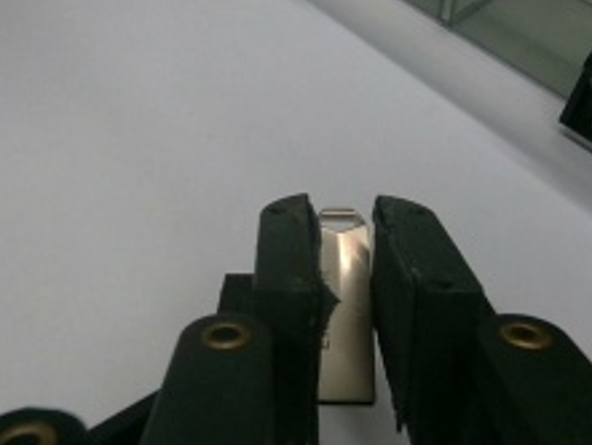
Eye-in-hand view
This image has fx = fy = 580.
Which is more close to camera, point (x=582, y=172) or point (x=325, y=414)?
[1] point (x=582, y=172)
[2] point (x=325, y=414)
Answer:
[2]
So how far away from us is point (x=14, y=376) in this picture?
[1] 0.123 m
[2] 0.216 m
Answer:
[1]
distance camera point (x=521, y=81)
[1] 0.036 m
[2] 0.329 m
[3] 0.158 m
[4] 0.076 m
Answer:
[3]
